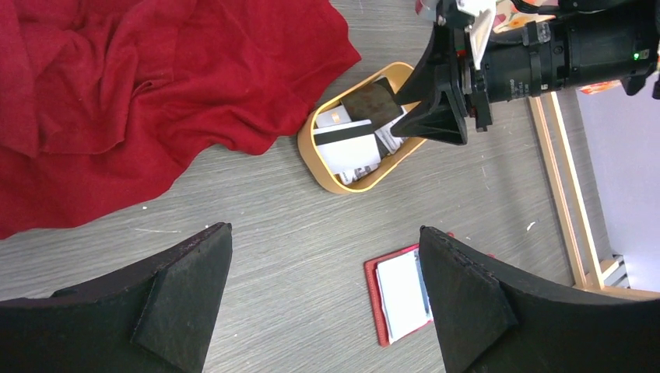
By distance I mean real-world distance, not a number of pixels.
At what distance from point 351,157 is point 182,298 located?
308 mm

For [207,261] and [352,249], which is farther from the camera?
[352,249]

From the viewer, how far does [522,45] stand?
259mm

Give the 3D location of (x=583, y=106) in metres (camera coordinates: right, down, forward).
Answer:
(0.560, -0.183, 0.734)

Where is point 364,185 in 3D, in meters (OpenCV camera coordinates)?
(0.038, -0.004, 0.372)

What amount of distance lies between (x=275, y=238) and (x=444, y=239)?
0.842ft

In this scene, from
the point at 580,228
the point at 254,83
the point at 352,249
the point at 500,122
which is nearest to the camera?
the point at 254,83

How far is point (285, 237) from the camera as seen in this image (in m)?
0.357

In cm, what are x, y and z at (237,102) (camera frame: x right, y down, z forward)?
(-9.0, -8.4, 32.9)

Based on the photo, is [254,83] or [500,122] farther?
[500,122]

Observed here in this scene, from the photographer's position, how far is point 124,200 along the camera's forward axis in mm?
267

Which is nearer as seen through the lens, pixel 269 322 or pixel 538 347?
pixel 538 347

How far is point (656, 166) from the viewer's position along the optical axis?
2.164ft

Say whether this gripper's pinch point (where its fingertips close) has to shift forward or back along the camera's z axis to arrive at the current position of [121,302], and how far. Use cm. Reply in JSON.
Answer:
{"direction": "back", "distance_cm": 8.0}

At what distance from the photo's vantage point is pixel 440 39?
0.957 feet

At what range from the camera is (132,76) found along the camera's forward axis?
0.271m

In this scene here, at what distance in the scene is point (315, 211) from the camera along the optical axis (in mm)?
378

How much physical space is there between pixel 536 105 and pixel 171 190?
2.070 ft

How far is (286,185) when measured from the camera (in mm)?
364

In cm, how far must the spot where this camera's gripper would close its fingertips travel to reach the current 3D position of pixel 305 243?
22.4

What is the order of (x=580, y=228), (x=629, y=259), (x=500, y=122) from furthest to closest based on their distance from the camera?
1. (x=629, y=259)
2. (x=580, y=228)
3. (x=500, y=122)

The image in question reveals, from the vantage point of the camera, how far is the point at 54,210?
0.246m

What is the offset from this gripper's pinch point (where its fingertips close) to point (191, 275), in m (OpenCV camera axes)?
(-0.040, 0.009, -0.046)

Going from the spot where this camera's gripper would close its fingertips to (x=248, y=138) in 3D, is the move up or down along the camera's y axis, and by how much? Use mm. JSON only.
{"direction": "up", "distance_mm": 66}

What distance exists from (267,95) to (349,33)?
0.521ft

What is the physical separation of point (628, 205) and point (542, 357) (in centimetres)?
88.5

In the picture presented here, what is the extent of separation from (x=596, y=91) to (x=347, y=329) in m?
0.695
